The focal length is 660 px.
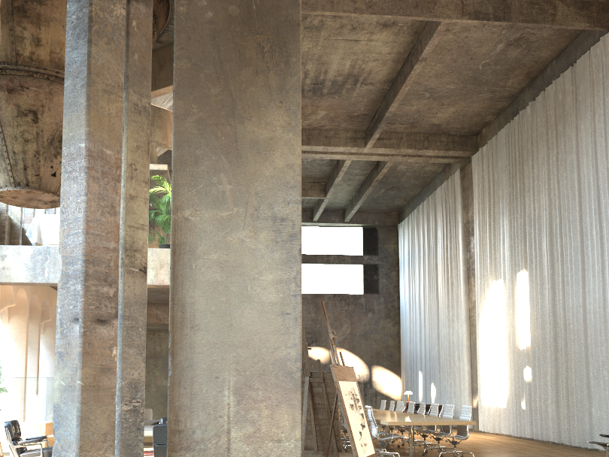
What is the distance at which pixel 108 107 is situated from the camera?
16.5ft

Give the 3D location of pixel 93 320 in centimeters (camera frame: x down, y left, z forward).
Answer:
(64, 149, 458)

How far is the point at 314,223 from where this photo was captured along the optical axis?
30090 mm

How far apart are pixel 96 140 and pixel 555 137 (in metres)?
13.7

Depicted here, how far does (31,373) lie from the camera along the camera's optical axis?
14.7 m

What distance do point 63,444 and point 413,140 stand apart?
60.1 ft

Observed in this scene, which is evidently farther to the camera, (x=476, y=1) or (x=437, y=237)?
(x=437, y=237)

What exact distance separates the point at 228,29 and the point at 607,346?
11.0 m

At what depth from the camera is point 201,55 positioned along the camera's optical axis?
19.4ft

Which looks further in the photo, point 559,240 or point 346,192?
point 346,192

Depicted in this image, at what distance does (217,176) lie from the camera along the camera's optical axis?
5.67 metres

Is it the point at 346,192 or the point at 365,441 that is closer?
the point at 365,441

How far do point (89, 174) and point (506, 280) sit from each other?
15.6m

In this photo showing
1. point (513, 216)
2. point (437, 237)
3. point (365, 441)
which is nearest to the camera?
point (365, 441)

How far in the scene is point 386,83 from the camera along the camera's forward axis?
717 inches

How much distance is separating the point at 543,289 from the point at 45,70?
42.0 ft

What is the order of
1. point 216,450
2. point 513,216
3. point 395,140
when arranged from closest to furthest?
point 216,450 < point 513,216 < point 395,140

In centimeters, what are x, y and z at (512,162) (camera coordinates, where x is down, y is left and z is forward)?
(-175, -567, 1866)

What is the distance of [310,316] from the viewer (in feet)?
96.1

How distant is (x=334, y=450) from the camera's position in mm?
7316

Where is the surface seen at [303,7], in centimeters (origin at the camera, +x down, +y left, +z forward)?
(-432, 3, 1386)

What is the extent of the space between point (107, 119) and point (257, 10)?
1842 millimetres

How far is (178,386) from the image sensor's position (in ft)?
17.1
